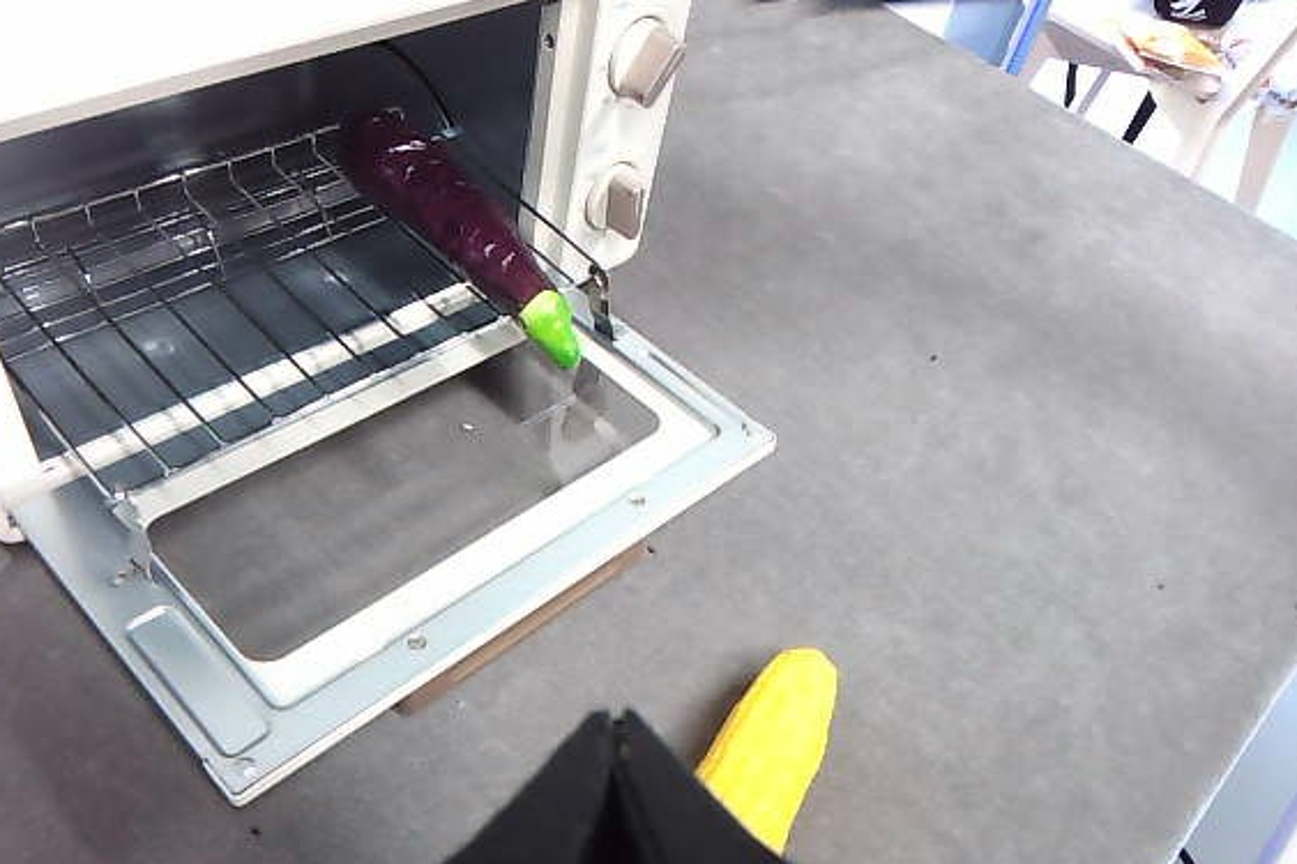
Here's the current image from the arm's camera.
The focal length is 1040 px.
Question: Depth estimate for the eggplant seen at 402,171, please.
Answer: 48.9 centimeters

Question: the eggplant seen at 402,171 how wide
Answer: 3.3 centimeters

